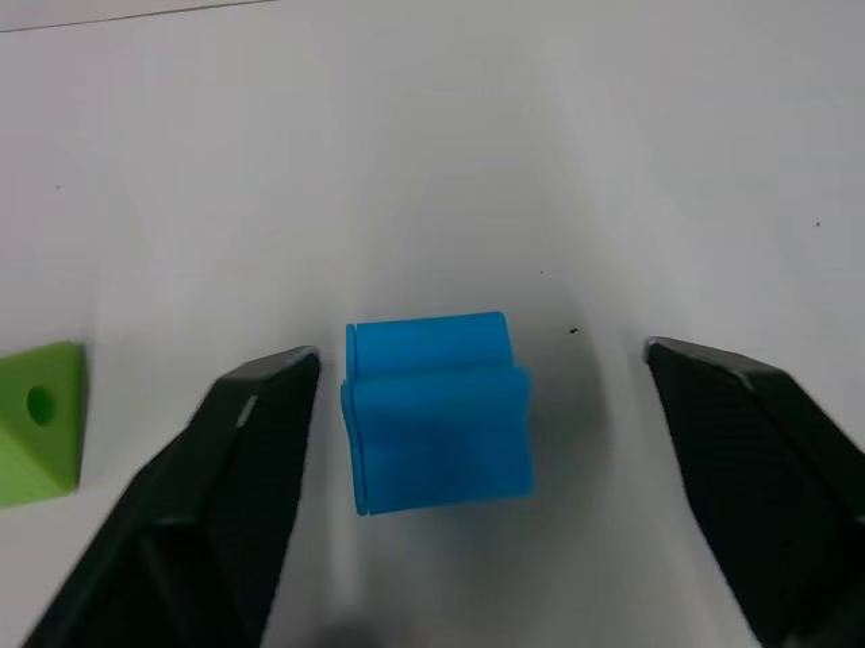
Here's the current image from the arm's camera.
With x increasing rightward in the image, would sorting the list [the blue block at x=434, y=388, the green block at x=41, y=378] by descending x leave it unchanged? Yes
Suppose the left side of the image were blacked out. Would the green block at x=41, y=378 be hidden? Yes
